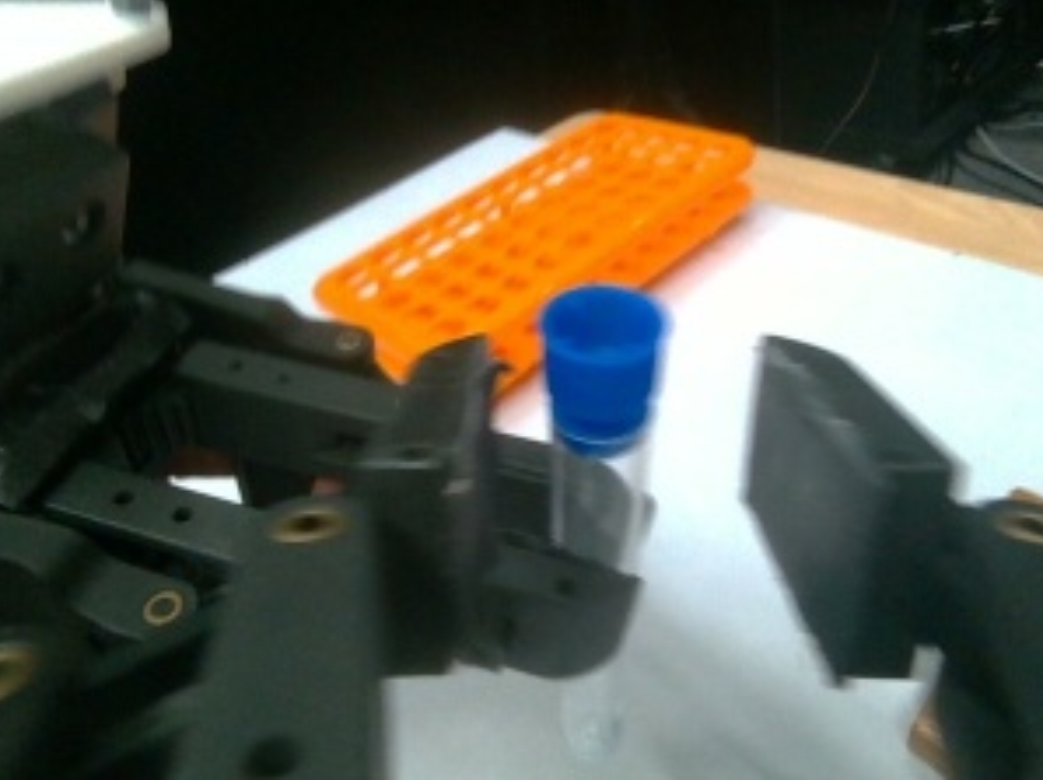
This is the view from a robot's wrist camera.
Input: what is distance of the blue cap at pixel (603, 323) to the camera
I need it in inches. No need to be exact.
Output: 4 in
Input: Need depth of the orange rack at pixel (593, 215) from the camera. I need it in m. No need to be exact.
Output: 0.41 m
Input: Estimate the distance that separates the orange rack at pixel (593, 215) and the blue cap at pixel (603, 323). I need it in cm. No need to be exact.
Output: 32 cm
